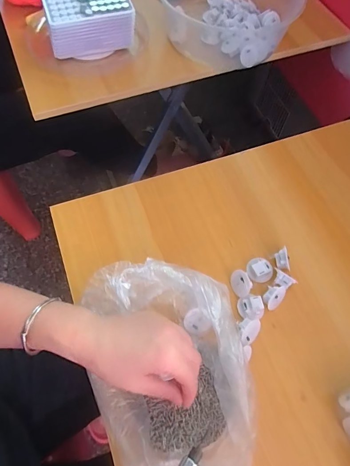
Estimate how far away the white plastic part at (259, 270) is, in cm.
40.9
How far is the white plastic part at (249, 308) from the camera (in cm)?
38.6
